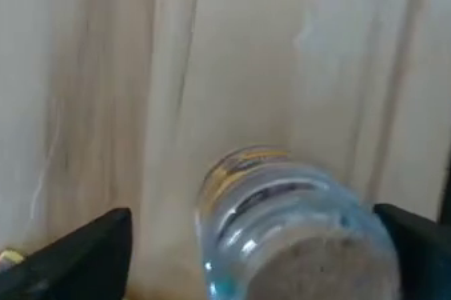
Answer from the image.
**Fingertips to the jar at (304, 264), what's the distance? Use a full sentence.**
Right now, the jar at (304, 264) is 30 millimeters from the gripper tips.

